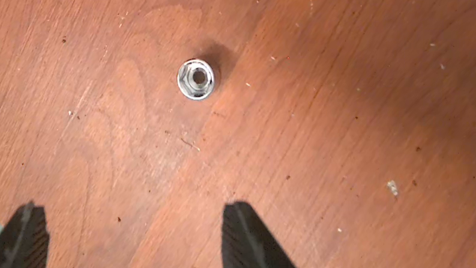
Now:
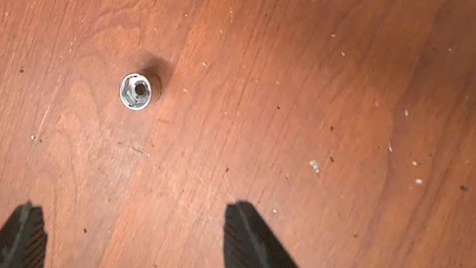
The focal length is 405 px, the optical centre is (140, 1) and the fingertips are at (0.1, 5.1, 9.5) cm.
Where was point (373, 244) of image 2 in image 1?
out of view
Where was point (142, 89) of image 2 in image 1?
[201, 77]
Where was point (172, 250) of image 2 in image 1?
[215, 254]
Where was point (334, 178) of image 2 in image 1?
[414, 204]
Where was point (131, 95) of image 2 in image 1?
[188, 82]
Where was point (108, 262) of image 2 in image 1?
[142, 257]
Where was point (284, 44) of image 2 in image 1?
[371, 47]
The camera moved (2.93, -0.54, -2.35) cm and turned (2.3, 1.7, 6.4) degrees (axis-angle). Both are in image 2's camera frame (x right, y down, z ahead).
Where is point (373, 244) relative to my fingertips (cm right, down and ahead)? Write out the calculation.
In image 1: out of view, so can't triangulate
Depth ≈ 20.0 cm
Right of the camera ≈ 11.6 cm
Down from the camera ≈ 11.2 cm
From the fingertips = (right, down, depth) - fingertips = (11.6, 11.2, 20.0) - (0.1, 5.1, 9.5) = (11.5, 6.1, 10.5) cm
Between the fingers? no
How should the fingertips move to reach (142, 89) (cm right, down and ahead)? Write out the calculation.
In image 1: (201, 77)
Lens distortion: small
Corrected for the turn = (201, 77) rotated by (-2.3, -1.7, -6.4) degrees = (198, 87)
Parallax in x = 198 - 142 = 56 px
Pixels from centre = 198 - 140 = 58 px
Depth = (focal length × move right - pixels from centre × move ahead) / parallax = (405 × 2.93 - 58 × (-2.35)) / 56 = (1186.65 - (-136.3)) / 56 = 1322.95 / 56 = 23.6 cm
Right of the camera ≈ 0.1 cm
Down from the camera ≈ 4.8 cm
From the fingertips = (right, down, depth) - fingertips = (0.1, 4.8, 23.6) - (0.1, 5.1, 9.5) = (0.0, -0.3, 14.1) cm
Between the fingers? no
